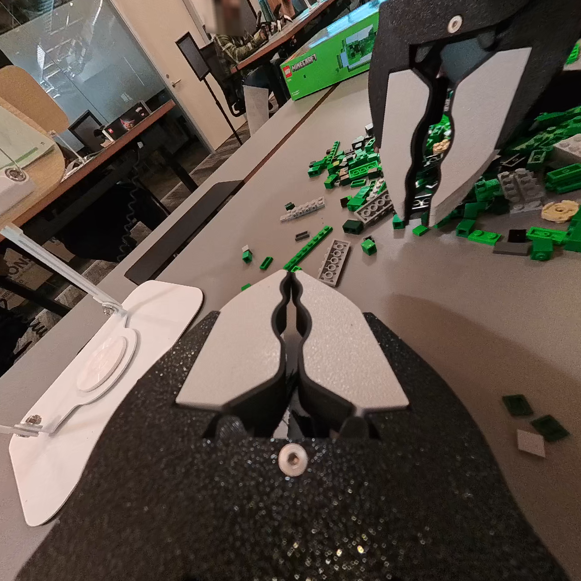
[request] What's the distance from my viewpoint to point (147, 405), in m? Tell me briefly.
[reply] From the viewpoint of this photo, point (147, 405) is 0.063 m away.
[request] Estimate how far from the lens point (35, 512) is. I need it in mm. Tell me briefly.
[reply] In this image, the depth of point (35, 512) is roughly 190 mm.
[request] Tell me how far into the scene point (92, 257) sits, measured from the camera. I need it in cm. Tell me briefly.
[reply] Point (92, 257) sits 160.7 cm from the camera.
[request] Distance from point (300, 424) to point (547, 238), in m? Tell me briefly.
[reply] distance from point (547, 238) to point (300, 424) is roughly 0.183 m
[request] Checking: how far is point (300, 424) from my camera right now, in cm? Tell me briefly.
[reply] Along the camera's viewing axis, point (300, 424) is 14.7 cm out.
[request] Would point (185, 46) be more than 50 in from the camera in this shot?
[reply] Yes.
